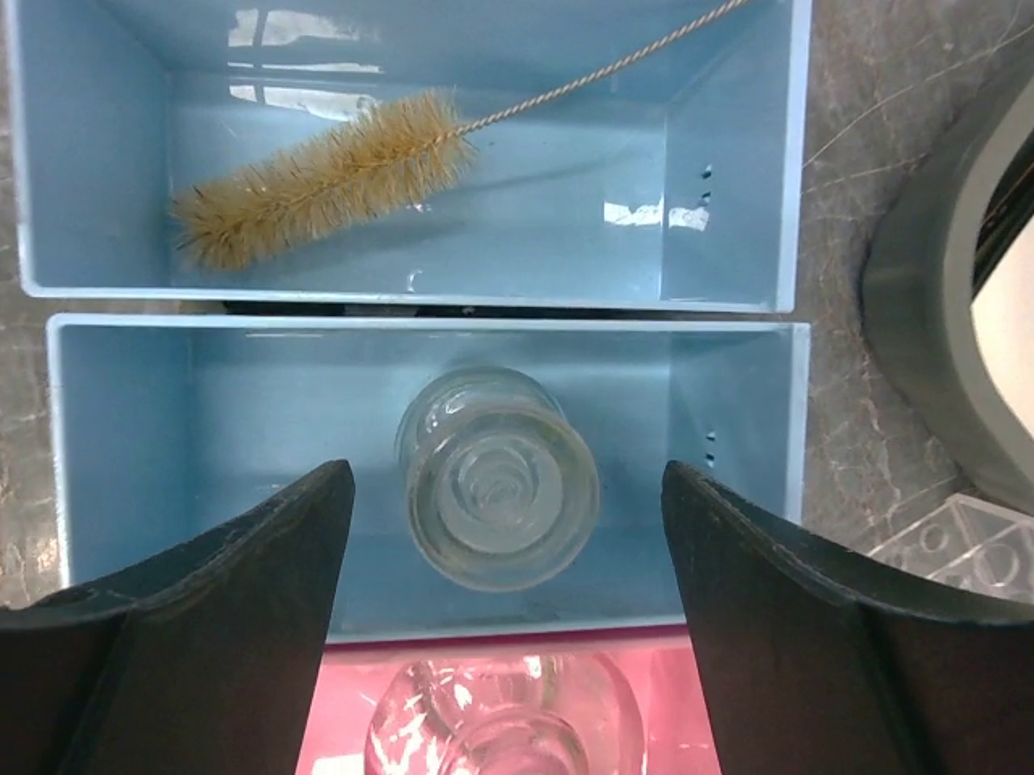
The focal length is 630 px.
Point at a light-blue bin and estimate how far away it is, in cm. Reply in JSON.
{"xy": [188, 415], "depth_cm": 19.5}
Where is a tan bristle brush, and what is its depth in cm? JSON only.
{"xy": [404, 152], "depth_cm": 16.4}
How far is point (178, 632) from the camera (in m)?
0.072
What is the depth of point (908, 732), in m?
0.061
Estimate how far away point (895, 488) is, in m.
0.238
